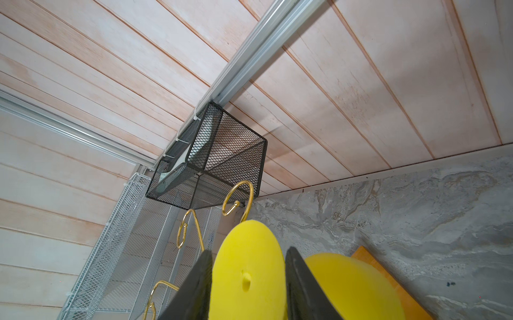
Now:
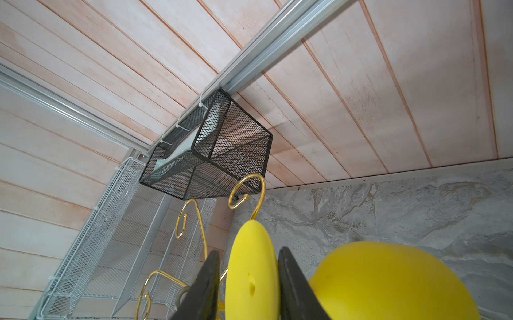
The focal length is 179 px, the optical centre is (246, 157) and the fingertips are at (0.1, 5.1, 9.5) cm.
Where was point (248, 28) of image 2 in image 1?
[232, 43]
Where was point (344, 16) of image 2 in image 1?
[321, 22]
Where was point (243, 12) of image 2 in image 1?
[225, 29]
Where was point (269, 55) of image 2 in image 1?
[254, 64]
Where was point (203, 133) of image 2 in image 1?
[197, 145]
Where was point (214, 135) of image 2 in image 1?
[208, 146]
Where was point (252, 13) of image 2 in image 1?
[234, 29]
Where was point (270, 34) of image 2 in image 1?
[252, 45]
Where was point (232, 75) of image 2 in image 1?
[222, 87]
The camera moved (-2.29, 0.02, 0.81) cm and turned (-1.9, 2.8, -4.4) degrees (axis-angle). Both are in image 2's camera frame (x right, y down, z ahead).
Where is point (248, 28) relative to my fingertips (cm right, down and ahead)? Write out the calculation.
In image 1: (232, 43)
Lens distortion: small
Corrected for the turn = (232, 43) rotated by (1.9, -2.8, 4.4) degrees = (232, 33)
Parallax in x = 232 - 248 = -16 px
Pixels from centre = 232 - 246 = -14 px
Depth = (focal length * move right - pixels from centre * move ahead) / parallax = (179 * (-2.29) - (-14) * 0.81) / (-16) = (-409.91 - (-11.34)) / (-16) = -398.57 / (-16) = 24.9 cm
Right of the camera ≈ 0.3 cm
Down from the camera ≈ -16.9 cm
Offset = (right, down, depth) - fingertips = (0.3, -16.9, 24.9) - (0.1, 5.1, 9.5) = (0.2, -22.0, 15.4) cm
Between the fingers? no
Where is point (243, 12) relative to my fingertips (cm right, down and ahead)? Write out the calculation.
In image 1: (225, 29)
Lens distortion: small
Corrected for the turn = (225, 29) rotated by (1.9, -2.8, 4.4) degrees = (226, 17)
Parallax in x = 226 - 243 = -17 px
Pixels from centre = 226 - 246 = -20 px
Depth = (focal length * move right - pixels from centre * move ahead) / parallax = (179 * (-2.29) - (-20) * 0.81) / (-17) = (-409.91 - (-16.2)) / (-17) = -393.71 / (-17) = 23.2 cm
Right of the camera ≈ -0.3 cm
Down from the camera ≈ -17.6 cm
Offset = (right, down, depth) - fingertips = (-0.3, -17.6, 23.2) - (0.1, 5.1, 9.5) = (-0.4, -22.7, 13.7) cm
Between the fingers? no
